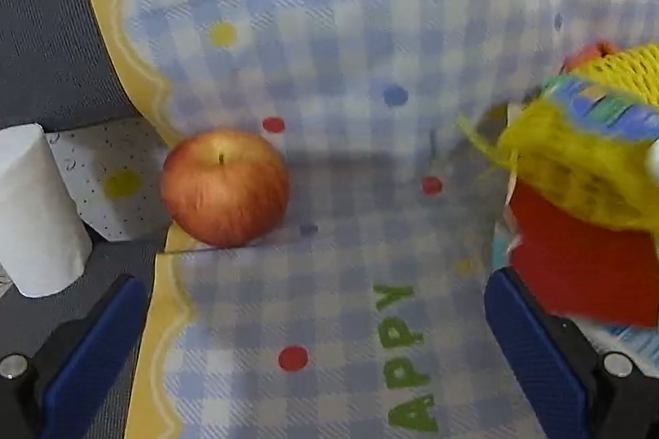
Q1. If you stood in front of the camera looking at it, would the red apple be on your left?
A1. No.

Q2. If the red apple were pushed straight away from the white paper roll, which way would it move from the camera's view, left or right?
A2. Right.

